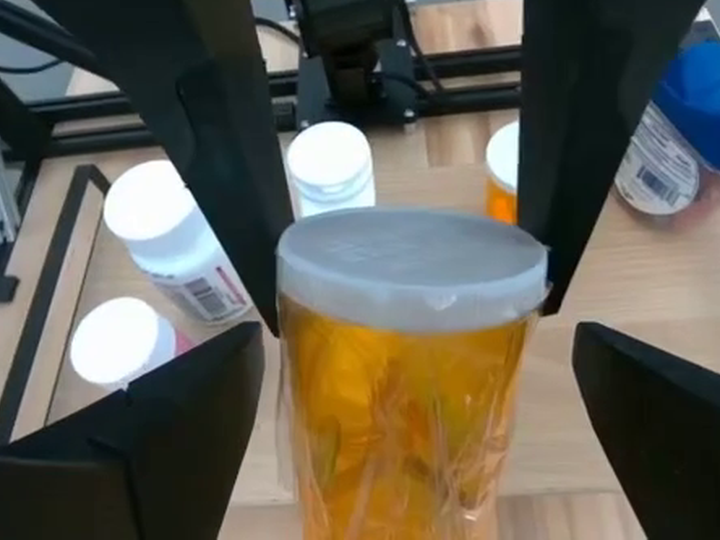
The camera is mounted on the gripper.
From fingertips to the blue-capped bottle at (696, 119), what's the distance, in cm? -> Roughly 20.3 cm.
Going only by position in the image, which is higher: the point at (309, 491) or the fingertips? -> The fingertips.
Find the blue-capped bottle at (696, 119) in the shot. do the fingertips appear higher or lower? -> Lower.
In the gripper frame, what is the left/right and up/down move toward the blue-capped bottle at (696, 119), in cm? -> 13.6 cm right / 2.9 cm up.
